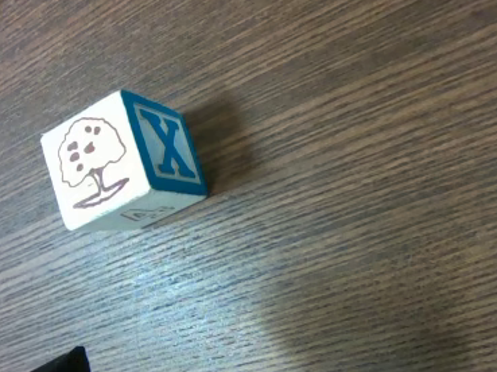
To hold on to the cube seen at (120, 155) for as long as possible while panning, which way should the camera go, left or right? Left.
To drag the tree drawing toward the centre of the photo, which way should it be pulled, right or left? Right.
Would the tree drawing be on the left or right hand side of a person looking over the camera's shoulder? Left.
Which border of the image, left or right, is nearer to the cube seen at (120, 155)? Left.
